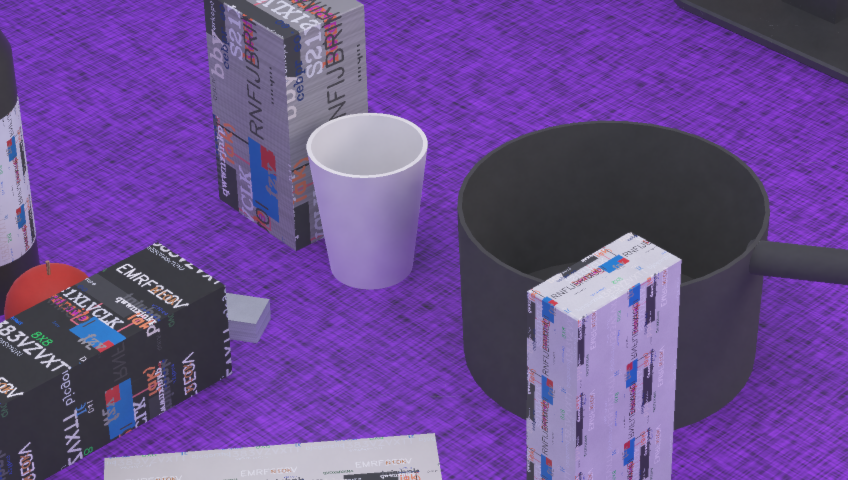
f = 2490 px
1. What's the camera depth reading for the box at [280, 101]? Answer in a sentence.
By my estimate, the box at [280, 101] is 1.69 m from the camera.
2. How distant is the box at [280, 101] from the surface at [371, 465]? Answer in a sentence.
The actual distance between the surface at [371, 465] and the box at [280, 101] is close to 0.28 m.
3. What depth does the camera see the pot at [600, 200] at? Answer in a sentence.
From where the picture was taken, the pot at [600, 200] is about 1.71 m away.
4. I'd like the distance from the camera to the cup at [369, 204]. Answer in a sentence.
The cup at [369, 204] has a depth from the camera of 1.67 m.
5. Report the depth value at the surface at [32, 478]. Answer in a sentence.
The image puts the surface at [32, 478] at a depth of 1.55 m.
